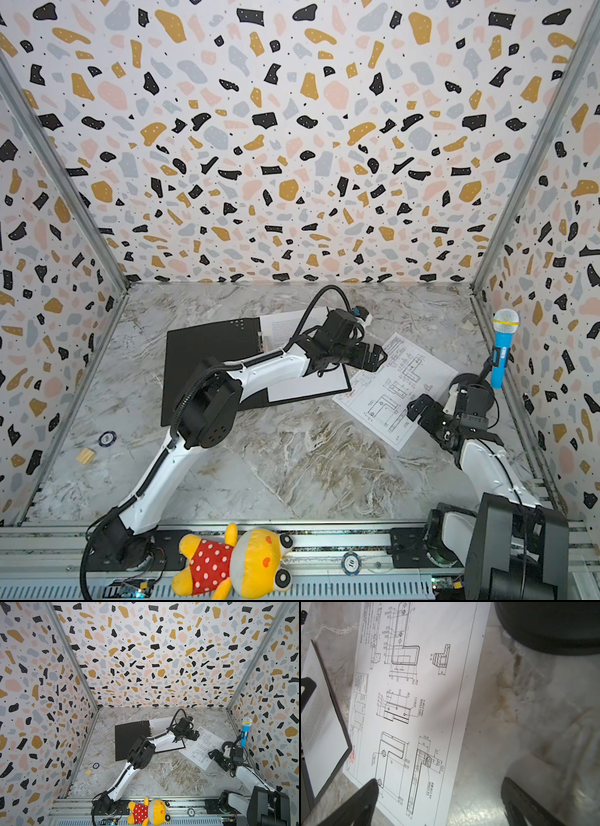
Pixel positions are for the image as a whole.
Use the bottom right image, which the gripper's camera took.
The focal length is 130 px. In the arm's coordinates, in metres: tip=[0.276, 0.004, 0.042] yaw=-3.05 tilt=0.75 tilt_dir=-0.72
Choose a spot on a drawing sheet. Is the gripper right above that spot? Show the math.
Drawing sheet: at (418, 699)
Spot straight below the gripper: (453, 772)
Error right in the picture ≈ -0.040 m
Error up in the picture ≈ 0.067 m
Picture right, in the arm's axes = (cos(yaw), sin(yaw)) = (cos(-3.05), sin(-3.05)) = (-0.996, -0.091)
Picture up, in the arm's axes = (-sin(yaw), cos(yaw)) = (0.091, -0.996)
Move = error right · picture right + error up · picture up = -0.040 · (-0.996, -0.091) + 0.067 · (0.091, -0.996) = (0.046, -0.063) m
Goal = tip + move = (0.276, 0.004) + (0.046, -0.063) = (0.322, -0.059) m
Distance to move = √(0.046² + (-0.063)²) = 0.078 m
Lined up (within 0.02 m)? 0.078 ≥ 0.02, so no
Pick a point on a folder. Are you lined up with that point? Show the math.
Folder: at (341, 738)
Spot straight below the gripper: (453, 772)
Error right in the picture ≈ -0.226 m
Error up in the picture ≈ 0.015 m
Picture right, in the arm's axes = (cos(yaw), sin(yaw)) = (cos(-3.05), sin(-3.05)) = (-0.996, -0.091)
Picture up, in the arm's axes = (-sin(yaw), cos(yaw)) = (0.091, -0.996)
Move = error right · picture right + error up · picture up = -0.226 · (-0.996, -0.091) + 0.015 · (0.091, -0.996) = (0.226, 0.006) m
Goal = tip + move = (0.276, 0.004) + (0.226, 0.006) = (0.502, 0.010) m
Distance to move = √(0.226² + 0.006²) = 0.226 m
Lined up (within 0.02 m)? 0.226 ≥ 0.02, so no
